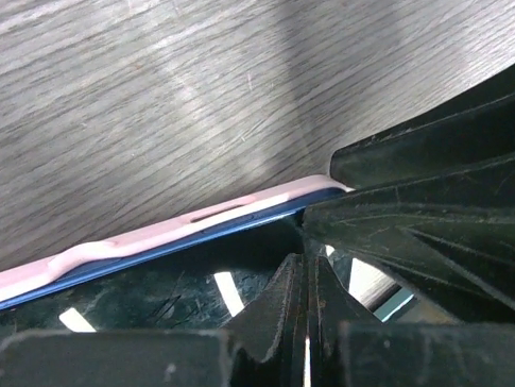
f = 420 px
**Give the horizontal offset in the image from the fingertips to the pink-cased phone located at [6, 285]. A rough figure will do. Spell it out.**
Three inches left.

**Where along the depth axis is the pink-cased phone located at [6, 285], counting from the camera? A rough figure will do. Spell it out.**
Four inches.

